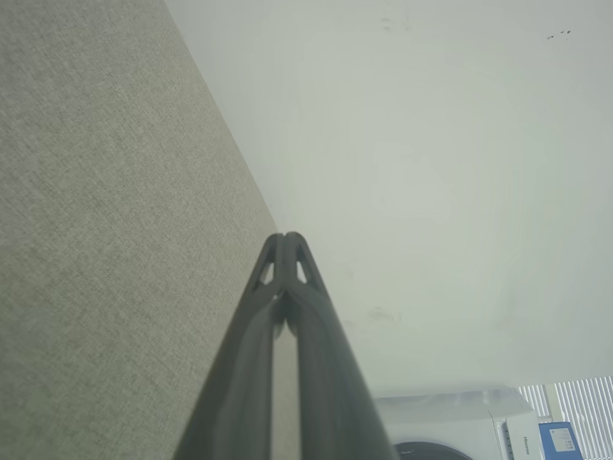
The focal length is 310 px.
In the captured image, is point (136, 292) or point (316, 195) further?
point (316, 195)

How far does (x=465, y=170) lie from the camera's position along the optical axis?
63.3 cm

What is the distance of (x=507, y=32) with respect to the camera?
0.48 m

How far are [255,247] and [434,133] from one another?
1.386 feet

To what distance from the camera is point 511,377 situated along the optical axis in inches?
41.55

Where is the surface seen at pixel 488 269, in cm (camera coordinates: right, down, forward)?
(45.0, 9.7, 79.0)

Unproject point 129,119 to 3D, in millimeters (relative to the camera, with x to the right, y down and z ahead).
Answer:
(-130, -81, 221)

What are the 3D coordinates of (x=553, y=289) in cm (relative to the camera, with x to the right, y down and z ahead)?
(63.4, 15.2, 81.4)

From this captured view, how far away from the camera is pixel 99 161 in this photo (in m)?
0.19

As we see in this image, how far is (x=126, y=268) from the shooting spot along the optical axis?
19.0 centimetres

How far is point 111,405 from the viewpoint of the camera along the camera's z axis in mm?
166

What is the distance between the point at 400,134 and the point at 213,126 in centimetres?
37.6

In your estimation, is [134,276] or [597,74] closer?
[134,276]

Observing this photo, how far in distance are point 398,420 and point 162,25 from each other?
1.31 m

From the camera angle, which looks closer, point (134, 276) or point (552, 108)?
point (134, 276)

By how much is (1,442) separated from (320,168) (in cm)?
58.5

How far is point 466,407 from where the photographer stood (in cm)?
110.5

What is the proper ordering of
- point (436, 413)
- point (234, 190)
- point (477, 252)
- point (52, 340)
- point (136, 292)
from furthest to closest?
1. point (436, 413)
2. point (477, 252)
3. point (234, 190)
4. point (136, 292)
5. point (52, 340)

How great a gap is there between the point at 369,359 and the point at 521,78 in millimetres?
885

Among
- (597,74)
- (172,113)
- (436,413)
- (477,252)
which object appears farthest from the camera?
(436,413)

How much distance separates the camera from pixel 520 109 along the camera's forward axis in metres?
0.55

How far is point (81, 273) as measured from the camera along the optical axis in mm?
163

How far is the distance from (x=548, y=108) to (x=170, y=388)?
2.290 ft
